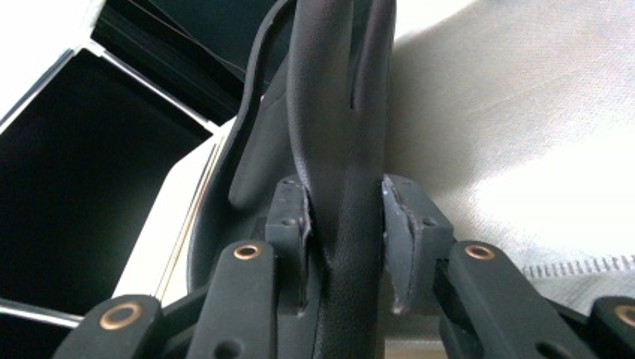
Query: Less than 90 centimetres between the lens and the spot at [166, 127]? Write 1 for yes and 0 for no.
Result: 0
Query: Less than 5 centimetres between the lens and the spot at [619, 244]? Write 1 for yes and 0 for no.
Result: 0
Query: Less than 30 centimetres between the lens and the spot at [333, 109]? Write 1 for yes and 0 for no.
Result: 1
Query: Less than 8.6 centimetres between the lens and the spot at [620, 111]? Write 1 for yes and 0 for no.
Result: 0
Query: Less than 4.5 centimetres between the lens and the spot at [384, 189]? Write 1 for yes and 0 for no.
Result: 0
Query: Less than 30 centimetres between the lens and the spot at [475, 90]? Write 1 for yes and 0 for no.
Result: 1
